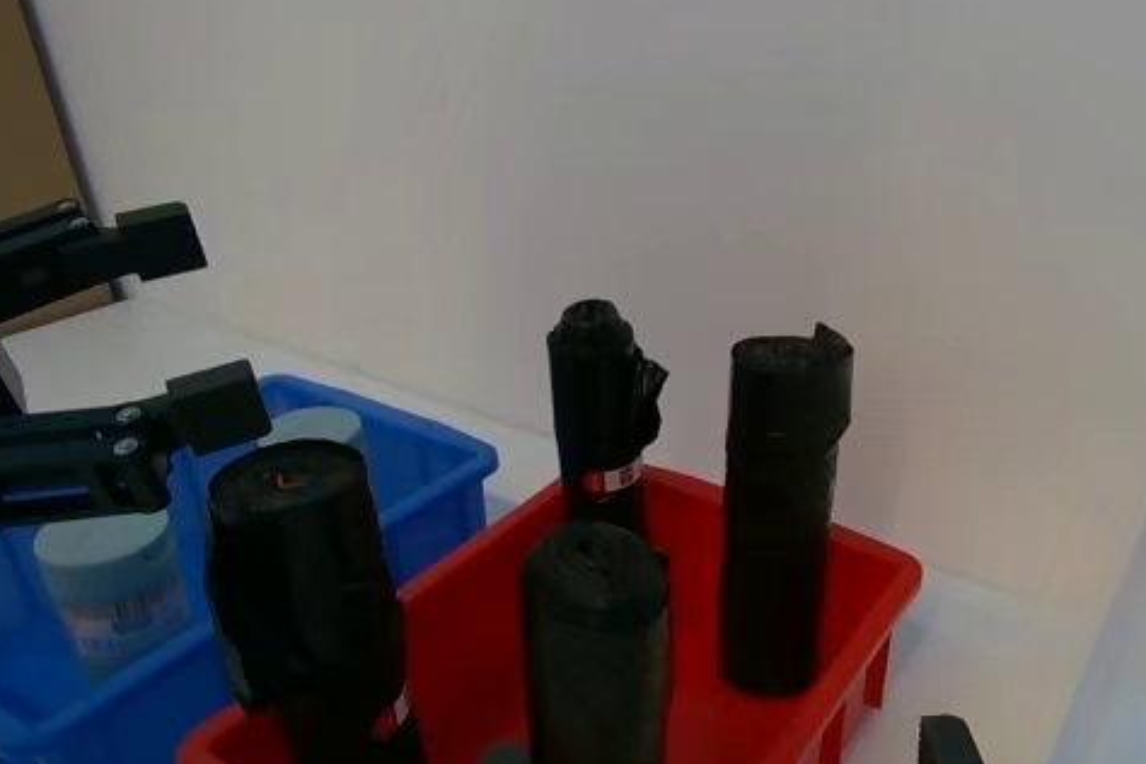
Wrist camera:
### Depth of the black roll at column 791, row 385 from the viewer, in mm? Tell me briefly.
The depth of the black roll at column 791, row 385 is 357mm.

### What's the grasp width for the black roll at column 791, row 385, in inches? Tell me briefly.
The estimated width of the black roll at column 791, row 385 is 1.7in.

